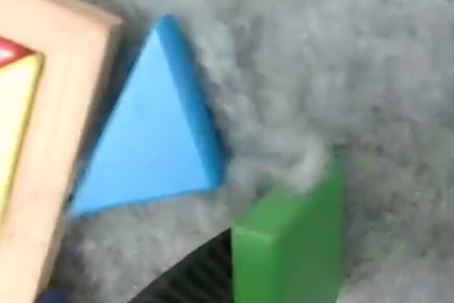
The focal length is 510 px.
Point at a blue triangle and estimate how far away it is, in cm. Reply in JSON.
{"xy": [157, 149], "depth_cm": 9.9}
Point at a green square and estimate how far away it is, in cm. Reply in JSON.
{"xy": [287, 240], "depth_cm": 9.4}
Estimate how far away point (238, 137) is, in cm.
10.7
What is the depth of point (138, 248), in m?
0.12
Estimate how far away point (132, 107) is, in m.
0.10
